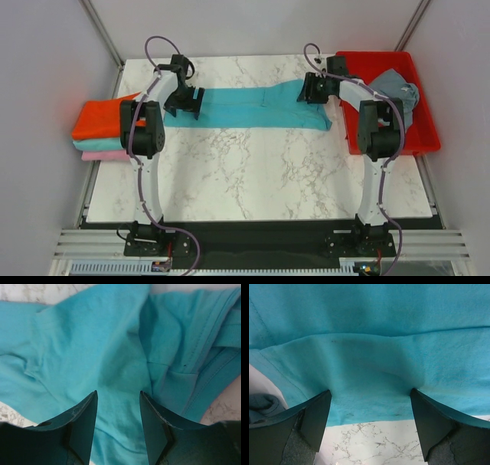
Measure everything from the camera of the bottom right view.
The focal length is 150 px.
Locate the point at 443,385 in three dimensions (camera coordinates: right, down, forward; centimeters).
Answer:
(6.5, 0.9, 13.4)

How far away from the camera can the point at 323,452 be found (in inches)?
9.40

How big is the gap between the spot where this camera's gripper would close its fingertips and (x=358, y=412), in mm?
32

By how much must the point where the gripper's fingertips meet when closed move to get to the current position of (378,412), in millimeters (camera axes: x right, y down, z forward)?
(10, 23, 18)

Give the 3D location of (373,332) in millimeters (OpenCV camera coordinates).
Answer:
(2, -32, 113)

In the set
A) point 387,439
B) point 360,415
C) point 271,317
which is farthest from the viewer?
point 387,439

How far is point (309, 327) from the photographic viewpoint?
0.369 ft

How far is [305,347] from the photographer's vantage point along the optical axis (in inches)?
4.73

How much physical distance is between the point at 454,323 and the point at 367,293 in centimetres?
6.6

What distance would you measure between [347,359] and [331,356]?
0.043ft

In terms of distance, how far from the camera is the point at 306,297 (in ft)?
0.327

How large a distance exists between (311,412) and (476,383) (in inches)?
5.54

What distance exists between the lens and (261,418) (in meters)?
0.150

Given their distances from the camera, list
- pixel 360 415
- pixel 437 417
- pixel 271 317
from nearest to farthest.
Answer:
1. pixel 437 417
2. pixel 271 317
3. pixel 360 415

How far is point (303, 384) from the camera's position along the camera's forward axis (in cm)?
14.3

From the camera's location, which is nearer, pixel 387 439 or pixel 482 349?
pixel 482 349

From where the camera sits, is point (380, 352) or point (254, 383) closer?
point (380, 352)

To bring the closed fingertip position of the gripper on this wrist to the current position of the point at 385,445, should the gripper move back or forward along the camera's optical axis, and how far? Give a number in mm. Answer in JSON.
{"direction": "forward", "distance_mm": 70}

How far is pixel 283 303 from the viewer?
4.02 inches

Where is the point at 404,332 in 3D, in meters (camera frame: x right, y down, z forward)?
(0.025, -0.032, 0.112)

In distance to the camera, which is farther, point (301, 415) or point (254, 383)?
point (254, 383)

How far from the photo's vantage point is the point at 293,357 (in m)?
0.126

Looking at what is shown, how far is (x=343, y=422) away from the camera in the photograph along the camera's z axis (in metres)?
0.178

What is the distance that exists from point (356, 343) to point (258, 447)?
0.086 metres

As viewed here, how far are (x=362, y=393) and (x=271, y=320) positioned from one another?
97 millimetres

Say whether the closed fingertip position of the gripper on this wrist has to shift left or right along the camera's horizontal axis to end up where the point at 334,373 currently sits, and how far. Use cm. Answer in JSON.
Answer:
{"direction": "left", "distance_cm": 3.2}

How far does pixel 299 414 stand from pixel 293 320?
0.230ft
